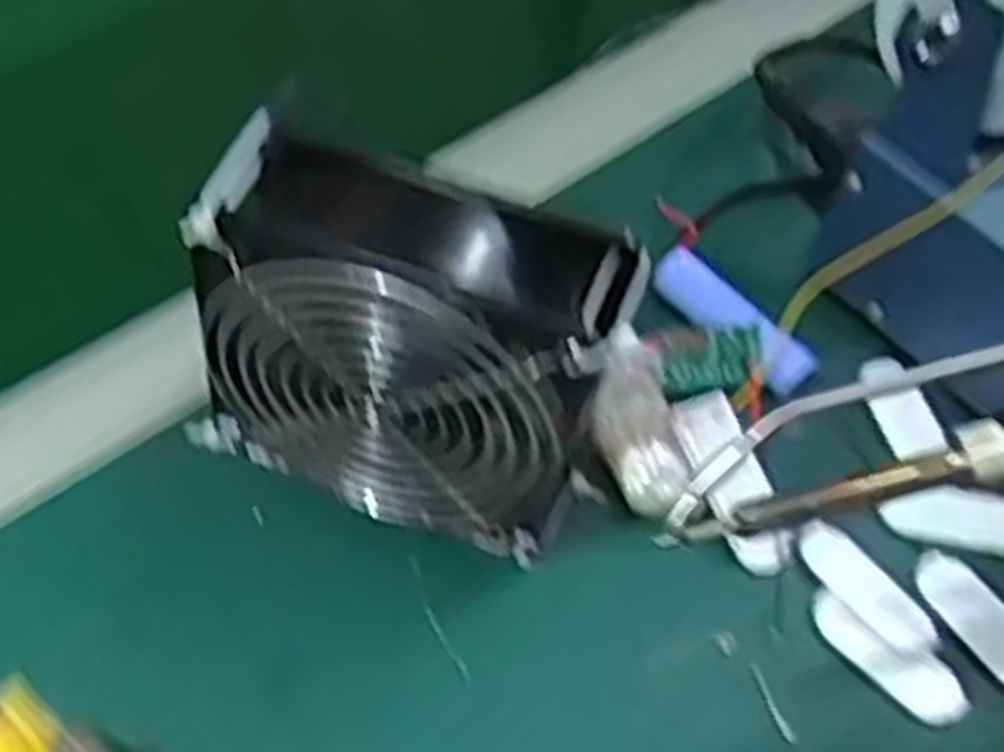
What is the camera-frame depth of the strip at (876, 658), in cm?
39.1
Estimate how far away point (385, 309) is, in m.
0.353
